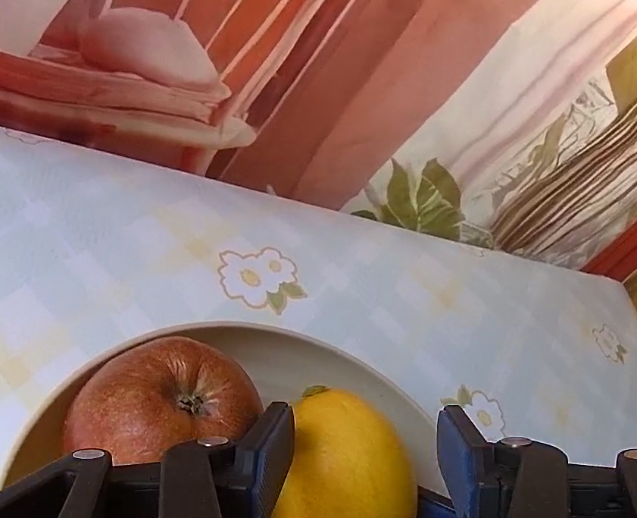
For this image, determine the depth of the spot at pixel [13, 233].
8.5 in.
What's the straight distance from the spot at pixel [245, 155] over to the spot at pixel [224, 375]?
10.6 in.
Can you tell if the spot at pixel [241, 234] is closer to the camera than the spot at pixel [221, 389]?
No.
Is the camera closer to the spot at pixel [143, 444] than to the spot at pixel [224, 375]?
Yes.
how far the spot at pixel [241, 234] from the spot at pixel [221, 389]
5.4 in.
For this photo, is the spot at pixel [245, 155] or the spot at pixel [446, 214] closer to the camera?
The spot at pixel [245, 155].
Length of the straight line joining the spot at pixel [13, 233] and the spot at pixel [446, 214]?
14.9 in.
